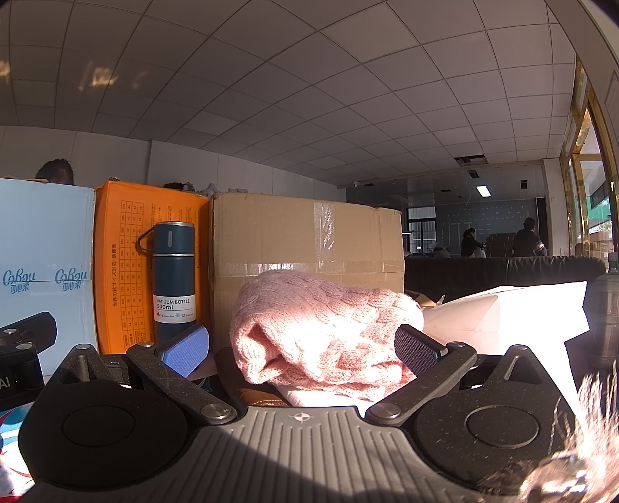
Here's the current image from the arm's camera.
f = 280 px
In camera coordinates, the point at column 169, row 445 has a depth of 4.5 centimetres.
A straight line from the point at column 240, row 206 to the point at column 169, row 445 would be 44.3 centimetres long.
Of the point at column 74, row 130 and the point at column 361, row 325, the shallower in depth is the point at column 361, row 325.
